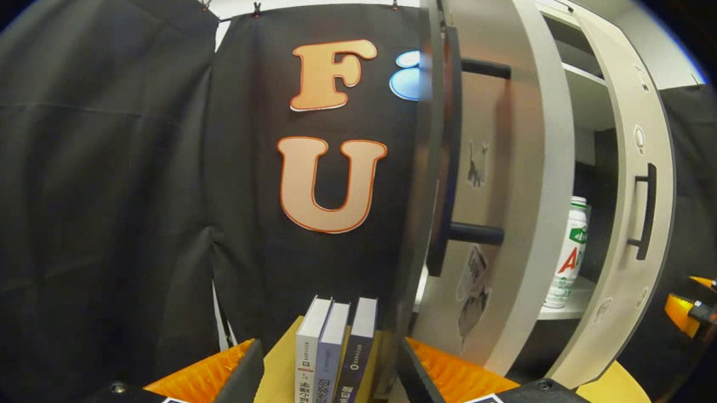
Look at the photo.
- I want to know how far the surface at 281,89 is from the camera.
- That's 0.803 m.
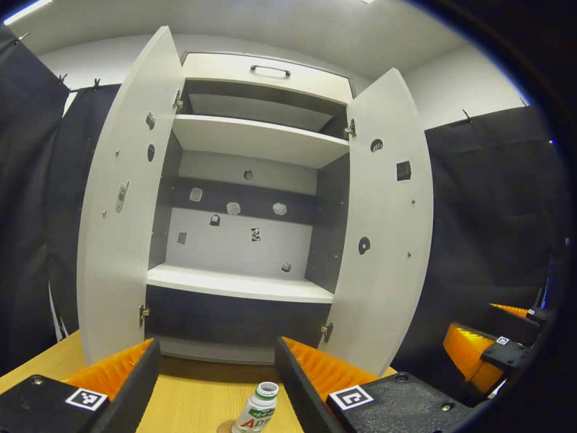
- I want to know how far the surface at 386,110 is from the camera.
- That's 0.449 m.
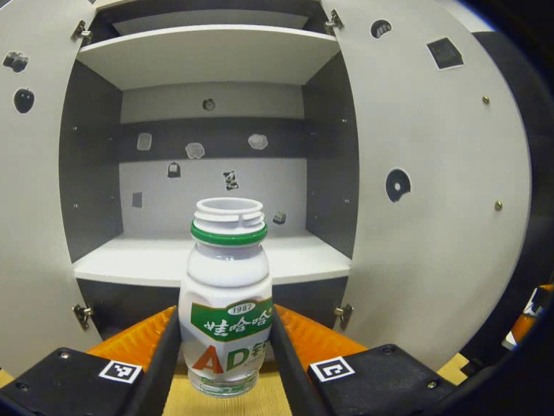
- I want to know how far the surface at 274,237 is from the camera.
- That's 0.551 m.
